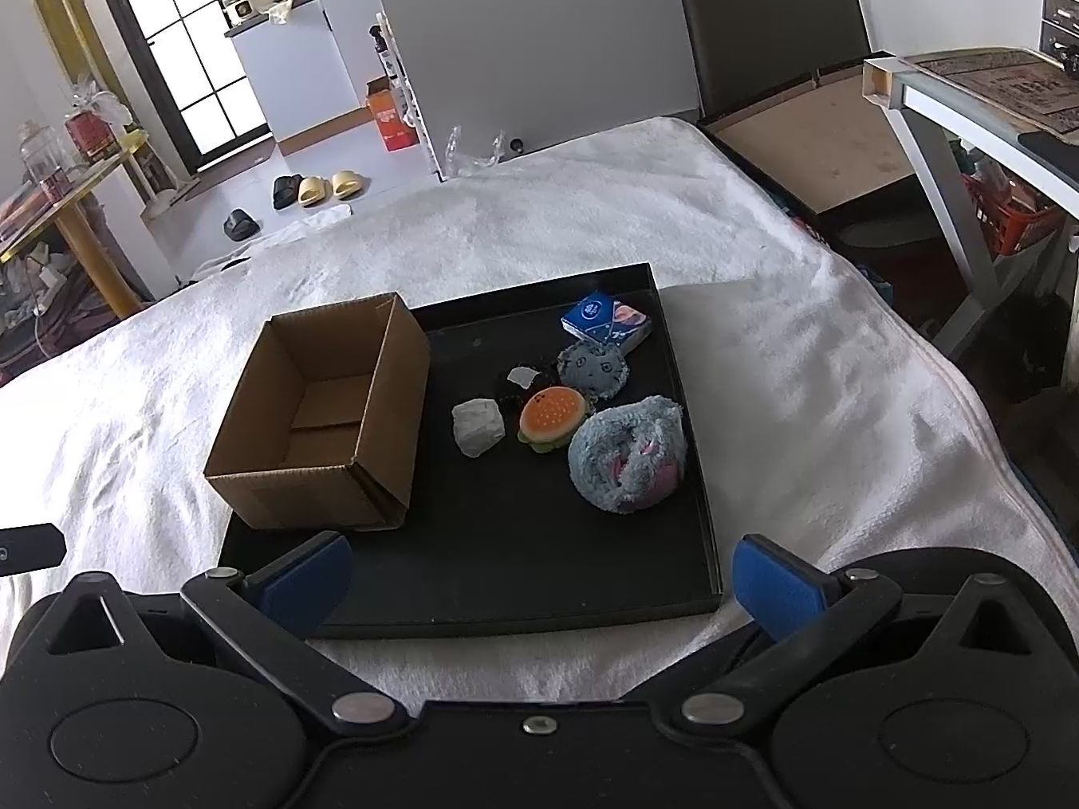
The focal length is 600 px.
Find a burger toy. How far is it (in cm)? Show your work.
Pixel: (553, 418)
Edges: (530, 446), (571, 388)
Span in pixels = √((571 - 530)² + (446 - 388)²) = 71 px
Real span ≈ 5.7 cm
Distance from the camera = focal length × real span / span in pixels = 600 × 5.7 / 71 = 48.2 cm
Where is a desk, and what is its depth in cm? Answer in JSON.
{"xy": [1003, 123], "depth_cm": 29.5}
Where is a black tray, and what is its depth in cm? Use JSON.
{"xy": [525, 570], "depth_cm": 40.2}
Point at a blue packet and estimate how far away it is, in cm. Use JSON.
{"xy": [606, 320], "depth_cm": 51.7}
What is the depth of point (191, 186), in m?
2.686
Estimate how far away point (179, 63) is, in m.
2.382
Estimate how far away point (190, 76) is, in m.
2.448
